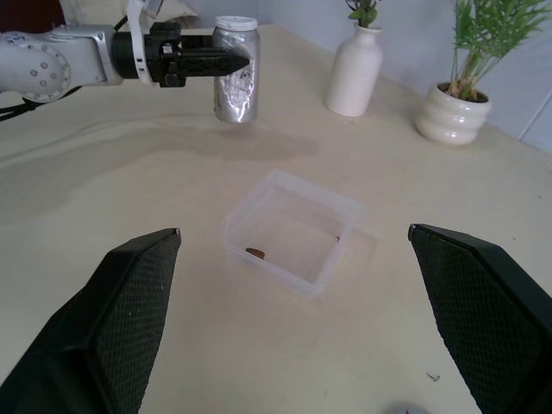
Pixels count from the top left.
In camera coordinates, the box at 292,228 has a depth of 0.36 m.
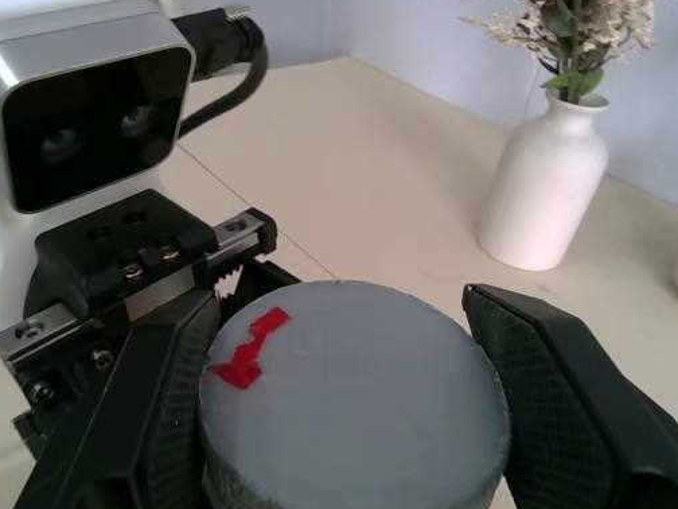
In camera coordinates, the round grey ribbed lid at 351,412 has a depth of 0.08 m.
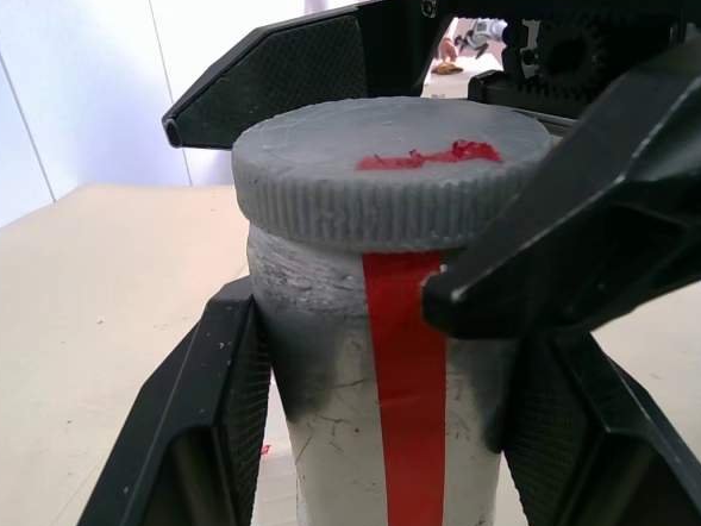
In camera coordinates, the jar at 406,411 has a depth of 0.07 m.
